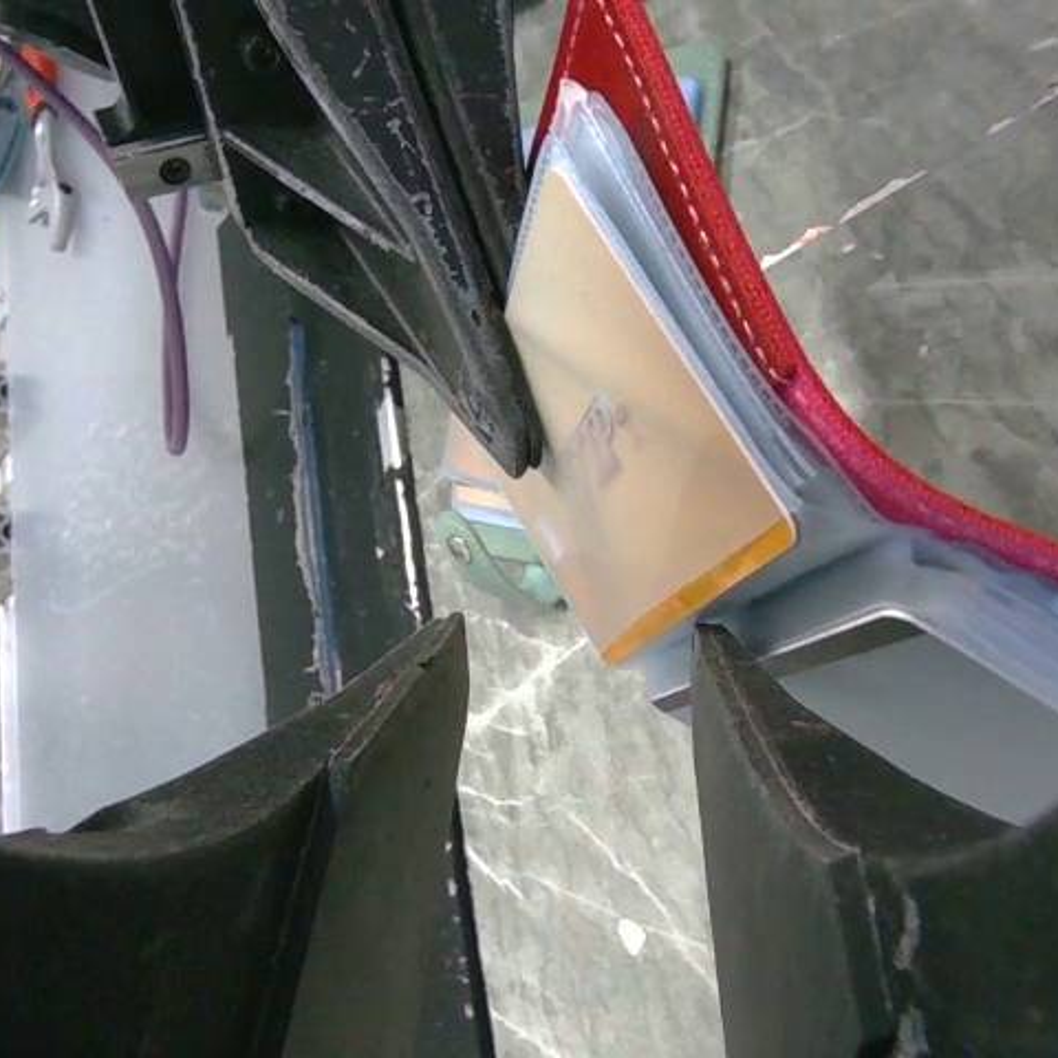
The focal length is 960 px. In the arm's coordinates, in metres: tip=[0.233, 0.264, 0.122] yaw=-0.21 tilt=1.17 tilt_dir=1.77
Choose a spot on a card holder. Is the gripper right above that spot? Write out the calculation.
Card holder: pixel (609, 60)
Spot straight below the gripper: (615, 645)
Error right in the image ≈ 0.038 m
Error up in the image ≈ 0.066 m
Image right, in the arm's axes = (cos(yaw), sin(yaw)) = (cos(-0.21), sin(-0.21)) = (0.978, -0.208)
Image up, in the arm's axes = (-sin(yaw), cos(yaw)) = (0.208, 0.978)
Move = error right × image right + error up × image up = 0.038 × (0.978, -0.208) + 0.066 × (0.208, 0.978) = (0.051, 0.057) m
Target = tip + move = (0.233, 0.264) + (0.051, 0.057) = (0.284, 0.321) m
Distance to move = √(0.051² + 0.057²) = 0.076 m
Lined up (within 0.02 m)? 0.076 ≥ 0.02, so no
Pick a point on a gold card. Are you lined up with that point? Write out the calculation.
Gold card: pixel (649, 505)
Spot straight below the gripper: (615, 645)
Error right in the image ≈ 0.022 m
Error up in the image ≈ 0.018 m
Image right, in the arm's axes = (cos(yaw), sin(yaw)) = (cos(-0.21), sin(-0.21)) = (0.978, -0.208)
Image up, in the arm's axes = (-sin(yaw), cos(yaw)) = (0.208, 0.978)
Move = error right × image right + error up × image up = 0.022 × (0.978, -0.208) + 0.018 × (0.208, 0.978) = (0.025, 0.013) m
Target = tip + move = (0.233, 0.264) + (0.025, 0.013) = (0.258, 0.277) m
Distance to move = √(0.025² + 0.013²) = 0.028 m
Lined up (within 0.02 m)? 0.028 ≥ 0.02, so no
